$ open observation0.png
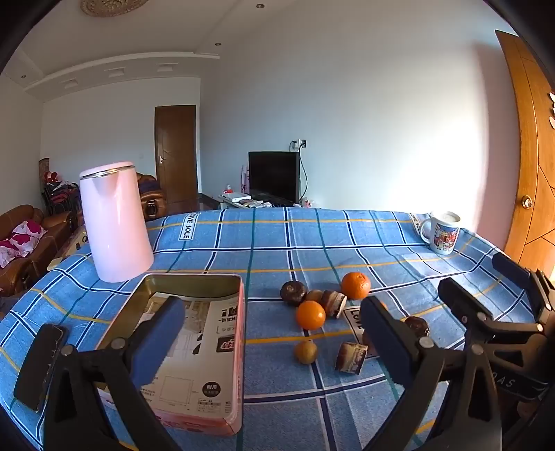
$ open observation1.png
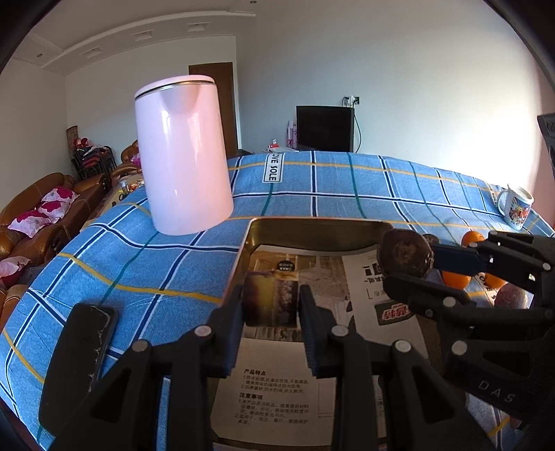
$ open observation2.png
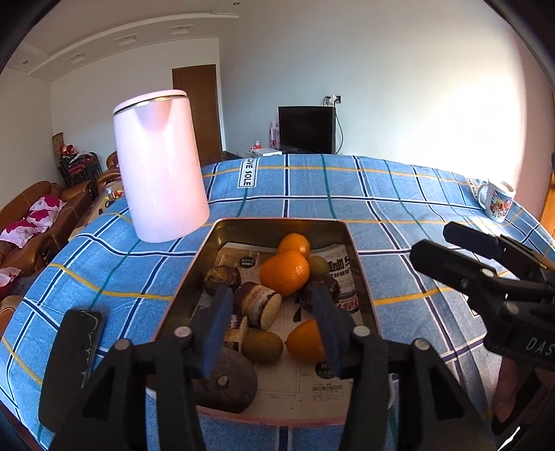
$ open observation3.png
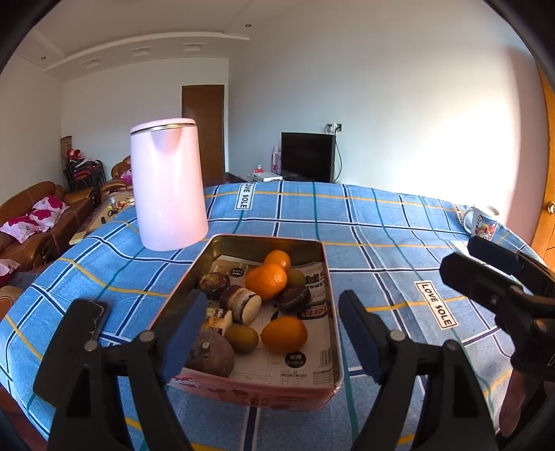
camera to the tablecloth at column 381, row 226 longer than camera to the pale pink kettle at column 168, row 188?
Yep.
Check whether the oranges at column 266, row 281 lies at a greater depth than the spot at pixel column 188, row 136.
Nope.
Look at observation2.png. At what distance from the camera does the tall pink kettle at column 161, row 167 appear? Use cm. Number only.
24.5
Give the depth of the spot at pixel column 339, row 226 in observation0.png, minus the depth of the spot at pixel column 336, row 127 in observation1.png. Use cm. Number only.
-101.8
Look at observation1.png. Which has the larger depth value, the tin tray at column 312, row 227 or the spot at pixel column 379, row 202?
spot at pixel column 379, row 202
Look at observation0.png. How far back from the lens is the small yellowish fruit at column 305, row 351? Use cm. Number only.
19.5
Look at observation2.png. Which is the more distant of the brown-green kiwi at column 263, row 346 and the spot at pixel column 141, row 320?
spot at pixel column 141, row 320
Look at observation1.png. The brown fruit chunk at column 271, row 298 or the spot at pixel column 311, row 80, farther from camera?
spot at pixel column 311, row 80
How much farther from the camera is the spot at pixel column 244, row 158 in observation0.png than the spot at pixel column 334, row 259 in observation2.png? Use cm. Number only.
238.2
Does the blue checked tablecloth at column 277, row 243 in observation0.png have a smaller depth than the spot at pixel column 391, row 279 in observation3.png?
Nope.
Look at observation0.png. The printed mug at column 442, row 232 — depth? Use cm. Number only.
40.3
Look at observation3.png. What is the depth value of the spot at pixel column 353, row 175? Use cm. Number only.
162.3
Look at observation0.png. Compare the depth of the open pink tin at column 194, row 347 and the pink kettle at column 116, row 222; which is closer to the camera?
open pink tin
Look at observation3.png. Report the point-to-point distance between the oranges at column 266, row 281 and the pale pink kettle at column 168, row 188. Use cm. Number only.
21.3
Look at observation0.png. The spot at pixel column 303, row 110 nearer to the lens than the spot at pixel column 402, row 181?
Nope.
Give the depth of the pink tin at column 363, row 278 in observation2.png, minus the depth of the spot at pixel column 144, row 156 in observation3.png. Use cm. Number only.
-10.6
